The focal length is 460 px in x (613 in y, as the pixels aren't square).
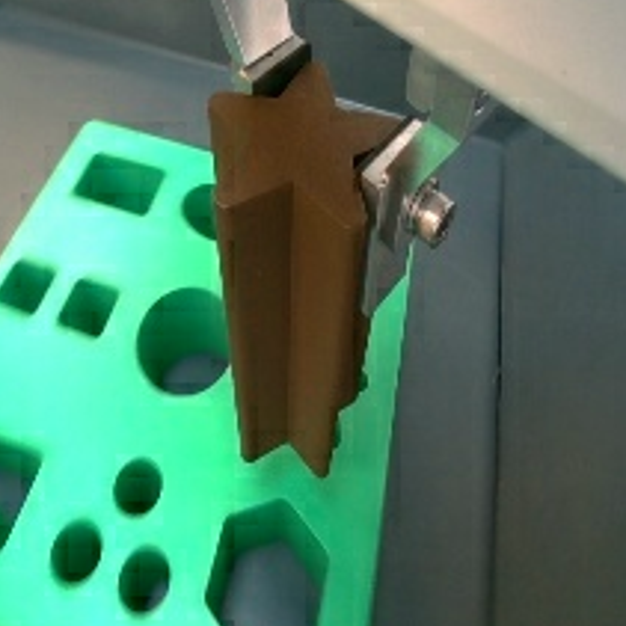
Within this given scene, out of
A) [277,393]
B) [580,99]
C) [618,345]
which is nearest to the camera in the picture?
[580,99]

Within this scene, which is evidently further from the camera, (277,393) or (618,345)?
(618,345)

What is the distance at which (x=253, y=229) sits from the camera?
11.4cm

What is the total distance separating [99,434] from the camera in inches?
8.45

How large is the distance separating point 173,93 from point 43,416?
10.77 inches

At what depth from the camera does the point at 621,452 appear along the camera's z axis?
8.91 inches

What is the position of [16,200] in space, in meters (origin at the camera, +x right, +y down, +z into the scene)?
(-0.225, -0.064, 0.343)

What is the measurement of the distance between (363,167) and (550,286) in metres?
0.24

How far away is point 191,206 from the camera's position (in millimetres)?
298

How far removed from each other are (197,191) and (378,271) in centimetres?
20.7

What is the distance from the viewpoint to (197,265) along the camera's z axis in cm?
26.6

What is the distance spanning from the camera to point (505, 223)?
36.4 cm

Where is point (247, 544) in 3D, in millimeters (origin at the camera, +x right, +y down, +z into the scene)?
(-32, 85, 222)

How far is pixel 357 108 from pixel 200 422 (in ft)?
0.94

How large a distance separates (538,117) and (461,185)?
330mm

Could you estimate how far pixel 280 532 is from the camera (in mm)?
225

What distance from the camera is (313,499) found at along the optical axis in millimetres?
210

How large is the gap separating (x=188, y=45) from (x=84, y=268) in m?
0.25

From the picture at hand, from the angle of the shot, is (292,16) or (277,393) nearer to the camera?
(277,393)

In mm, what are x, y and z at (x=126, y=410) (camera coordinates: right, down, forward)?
(-91, 36, 221)

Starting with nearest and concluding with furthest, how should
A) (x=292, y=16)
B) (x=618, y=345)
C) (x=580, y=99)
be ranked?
(x=580, y=99) < (x=618, y=345) < (x=292, y=16)

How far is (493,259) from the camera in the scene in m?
0.35

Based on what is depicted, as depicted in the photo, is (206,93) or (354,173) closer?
(354,173)
